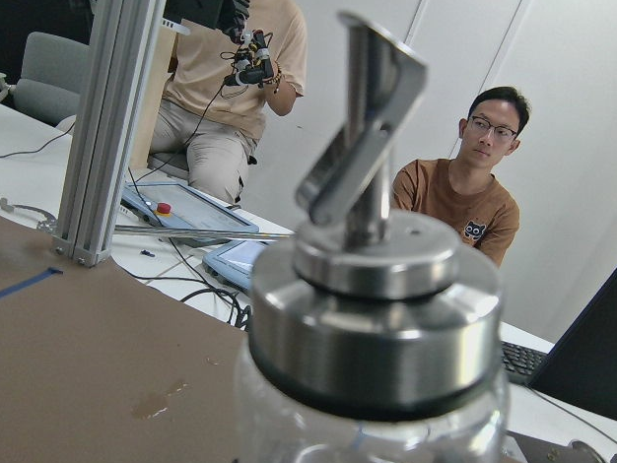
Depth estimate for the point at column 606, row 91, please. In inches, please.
82.2in
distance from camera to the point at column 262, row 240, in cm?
103.8cm
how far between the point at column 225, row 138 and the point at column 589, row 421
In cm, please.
128.1cm
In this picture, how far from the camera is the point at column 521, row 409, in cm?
83.4cm
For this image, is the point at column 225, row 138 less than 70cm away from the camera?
No
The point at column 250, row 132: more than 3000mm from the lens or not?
No
